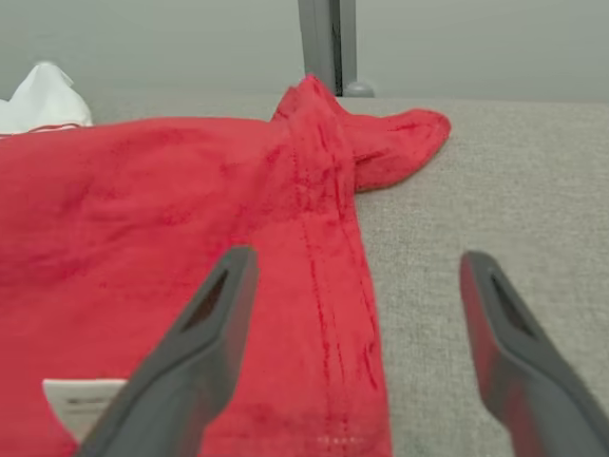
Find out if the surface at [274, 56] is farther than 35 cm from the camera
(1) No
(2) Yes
(2) Yes

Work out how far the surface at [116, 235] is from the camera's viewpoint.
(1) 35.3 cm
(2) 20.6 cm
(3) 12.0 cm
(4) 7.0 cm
(2) 20.6 cm

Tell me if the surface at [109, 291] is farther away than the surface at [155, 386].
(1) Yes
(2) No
(1) Yes

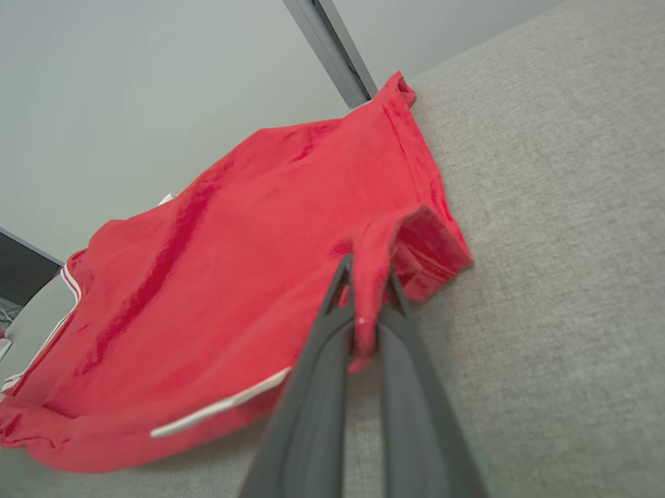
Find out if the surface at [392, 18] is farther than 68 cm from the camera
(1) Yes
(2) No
(2) No

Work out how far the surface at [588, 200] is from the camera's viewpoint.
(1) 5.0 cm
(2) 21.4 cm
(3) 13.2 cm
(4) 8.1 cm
(3) 13.2 cm

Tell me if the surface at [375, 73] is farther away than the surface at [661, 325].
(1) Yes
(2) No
(1) Yes

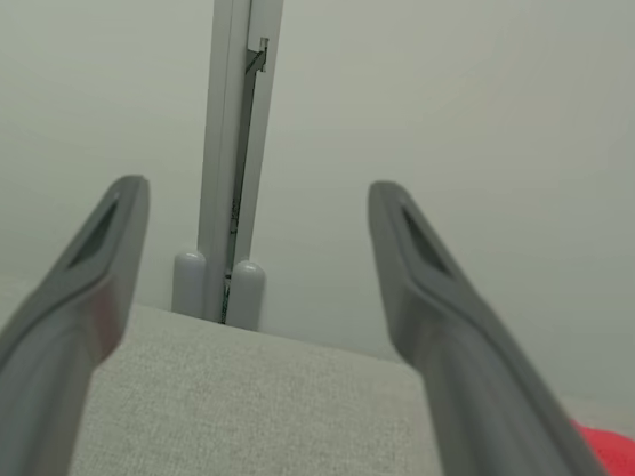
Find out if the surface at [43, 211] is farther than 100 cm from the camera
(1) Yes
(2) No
(2) No

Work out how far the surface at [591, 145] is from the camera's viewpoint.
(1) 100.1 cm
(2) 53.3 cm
(2) 53.3 cm

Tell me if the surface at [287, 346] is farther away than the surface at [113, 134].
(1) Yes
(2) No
(2) No

